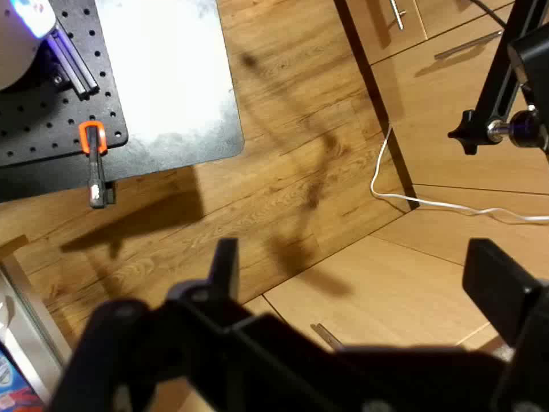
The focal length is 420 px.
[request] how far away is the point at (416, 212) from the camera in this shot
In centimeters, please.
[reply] Roughly 157.8 cm.
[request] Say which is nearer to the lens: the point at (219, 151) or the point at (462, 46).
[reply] The point at (219, 151).
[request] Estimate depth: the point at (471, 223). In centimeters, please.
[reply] Roughly 125.6 cm.
